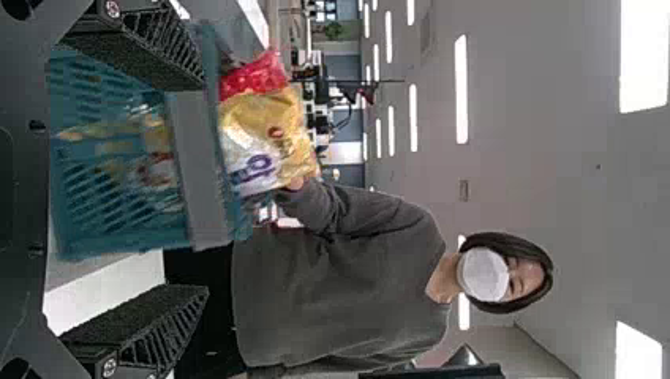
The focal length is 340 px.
Relative to the camera, point [179, 270] sits at a depth of 0.85 m.
From the look of it, point [413, 65] is 6.44 m from the camera.
From the camera's viewpoint, the closer of point [413, 258] and point [519, 163] is point [413, 258].
The distance from the camera to point [512, 348] is 2.71 m.
From the look of it, point [258, 360] is 0.84 m from the camera.
The camera sees point [642, 313] at a depth of 1.81 m.
